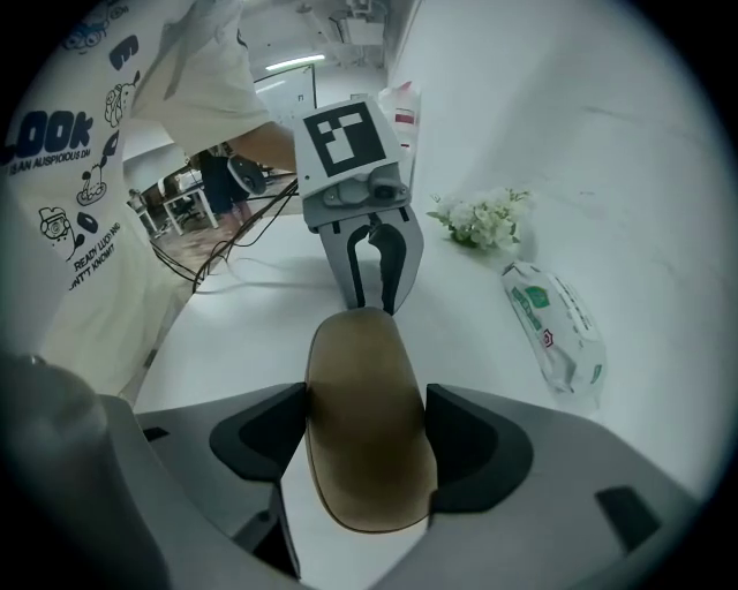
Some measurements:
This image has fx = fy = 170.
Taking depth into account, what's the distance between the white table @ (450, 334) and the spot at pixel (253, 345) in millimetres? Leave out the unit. 222
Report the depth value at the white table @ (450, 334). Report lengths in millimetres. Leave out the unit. 183
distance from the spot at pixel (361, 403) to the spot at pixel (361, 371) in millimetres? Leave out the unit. 20
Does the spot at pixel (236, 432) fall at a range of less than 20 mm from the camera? no
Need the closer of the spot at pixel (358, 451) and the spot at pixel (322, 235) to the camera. spot at pixel (358, 451)
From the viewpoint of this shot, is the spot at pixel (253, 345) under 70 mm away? no
